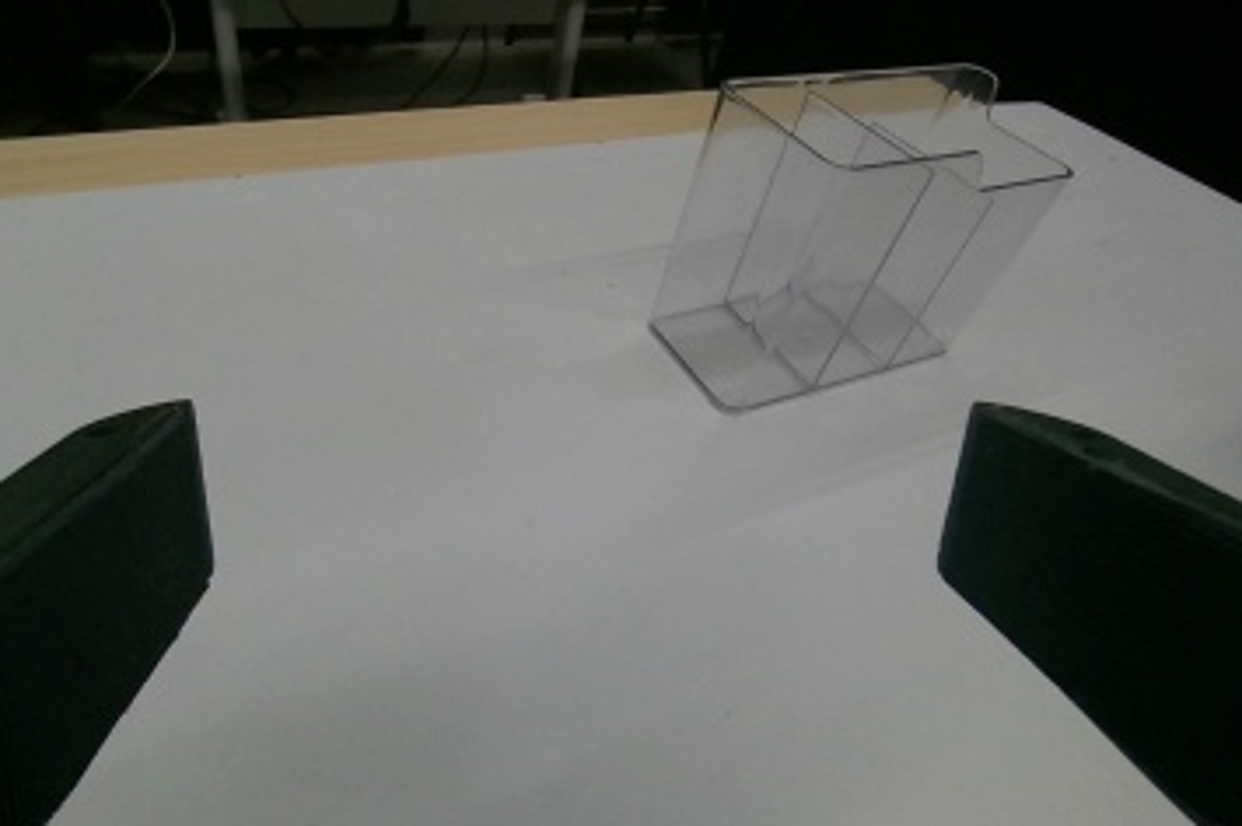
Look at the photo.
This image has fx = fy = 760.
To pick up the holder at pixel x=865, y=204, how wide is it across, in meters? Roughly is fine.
About 0.13 m.

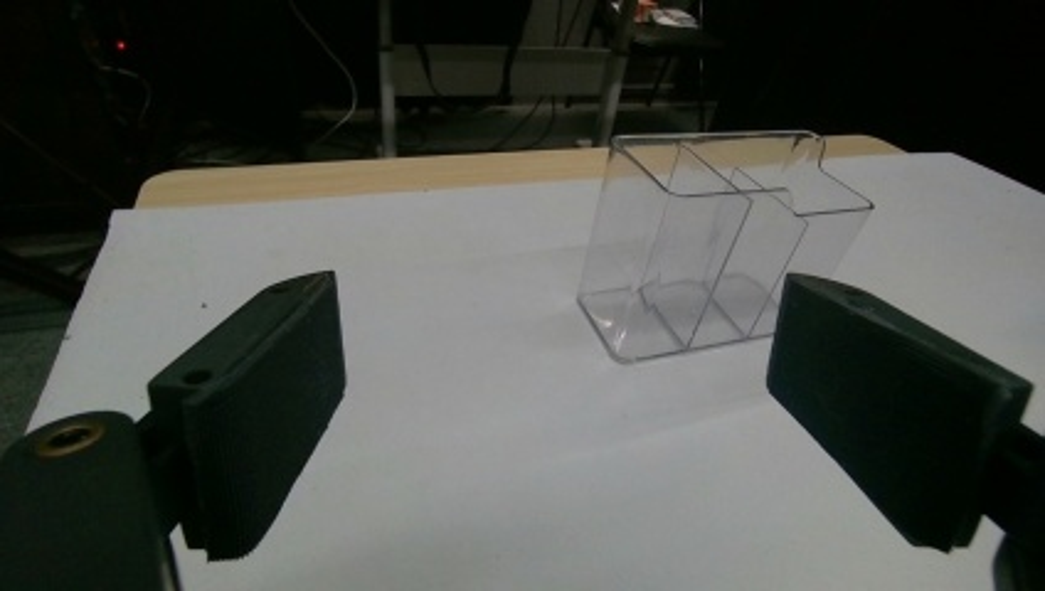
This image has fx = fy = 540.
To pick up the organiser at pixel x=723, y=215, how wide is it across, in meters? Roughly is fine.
About 0.13 m.

